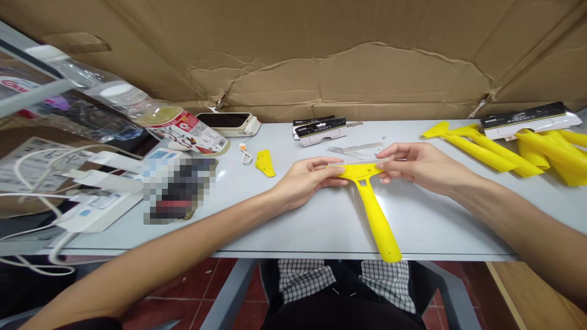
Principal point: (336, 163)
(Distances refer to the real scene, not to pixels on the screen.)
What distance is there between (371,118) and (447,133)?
0.190 m

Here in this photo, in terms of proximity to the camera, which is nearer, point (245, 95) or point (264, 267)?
point (245, 95)

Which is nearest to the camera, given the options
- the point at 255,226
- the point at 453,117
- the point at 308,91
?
the point at 255,226

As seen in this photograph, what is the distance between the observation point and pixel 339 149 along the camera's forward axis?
0.337 metres

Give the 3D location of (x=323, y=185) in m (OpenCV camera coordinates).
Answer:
(-0.023, 0.054, 0.268)

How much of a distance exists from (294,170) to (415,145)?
0.630 ft

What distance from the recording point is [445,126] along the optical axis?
0.357 metres

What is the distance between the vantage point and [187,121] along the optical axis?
271mm

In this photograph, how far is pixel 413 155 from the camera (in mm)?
224

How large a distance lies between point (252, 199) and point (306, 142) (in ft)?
0.620

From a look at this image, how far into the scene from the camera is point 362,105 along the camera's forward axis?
1.219 ft

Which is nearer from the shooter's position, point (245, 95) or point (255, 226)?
point (255, 226)

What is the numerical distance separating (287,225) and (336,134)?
0.260m

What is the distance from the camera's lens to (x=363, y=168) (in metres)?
0.241

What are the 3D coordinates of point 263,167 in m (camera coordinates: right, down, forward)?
(-0.157, 0.010, 0.320)

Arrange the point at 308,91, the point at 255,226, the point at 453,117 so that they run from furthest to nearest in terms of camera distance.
the point at 453,117, the point at 308,91, the point at 255,226

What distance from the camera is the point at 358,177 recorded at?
23.8 cm

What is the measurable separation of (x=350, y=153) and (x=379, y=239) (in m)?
0.214

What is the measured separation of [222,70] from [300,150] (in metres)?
0.277

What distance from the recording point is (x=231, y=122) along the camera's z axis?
0.435m

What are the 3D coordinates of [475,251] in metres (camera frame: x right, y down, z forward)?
(0.206, 0.172, 0.218)

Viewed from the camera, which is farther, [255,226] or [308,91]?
[308,91]

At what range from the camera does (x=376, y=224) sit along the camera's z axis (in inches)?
8.41
